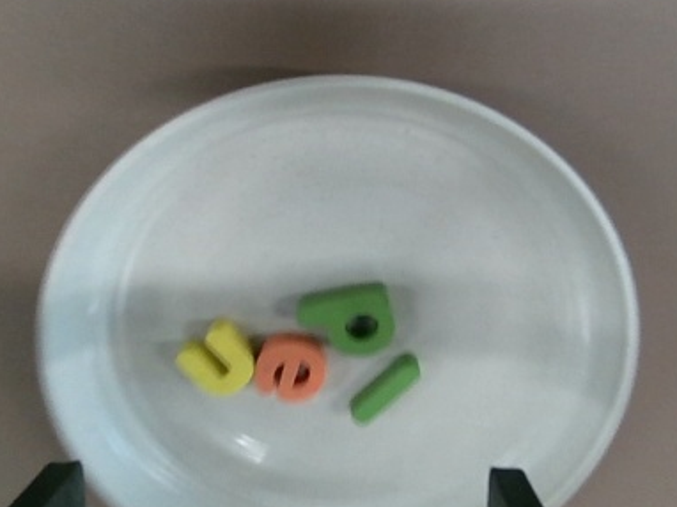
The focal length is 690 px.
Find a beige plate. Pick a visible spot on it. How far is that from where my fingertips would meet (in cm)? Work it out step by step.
Where the fingertips would meet: at (292, 481), depth ~ 16.4 cm
Beige plate: at (548, 245), depth ~ 23.5 cm
Forward = object depth - fingertip depth = 23.5 - 16.4 = 7.1 cm
Right of the fingertips ~ 8.3 cm
Down from the fingertips ~ -5.5 cm
Total distance = sqrt(forward**2 + right**2 + down**2) = sqrt(7.1**2 + 8.3**2 + (-5.5)**2) = 12.2 cm
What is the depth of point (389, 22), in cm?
21.5
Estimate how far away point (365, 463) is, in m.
0.271
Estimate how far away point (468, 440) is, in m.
0.267
